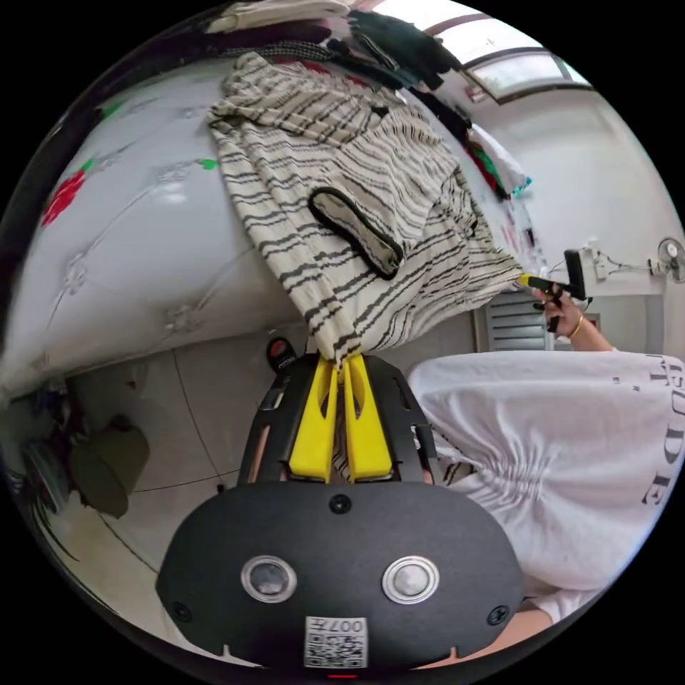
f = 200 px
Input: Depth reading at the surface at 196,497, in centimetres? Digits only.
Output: 62.7
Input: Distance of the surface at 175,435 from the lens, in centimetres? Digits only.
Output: 62.7
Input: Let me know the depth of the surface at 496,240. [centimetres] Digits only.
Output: 42.5
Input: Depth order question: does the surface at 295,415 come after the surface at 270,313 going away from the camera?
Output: No.
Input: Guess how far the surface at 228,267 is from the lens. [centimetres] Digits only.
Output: 12.1
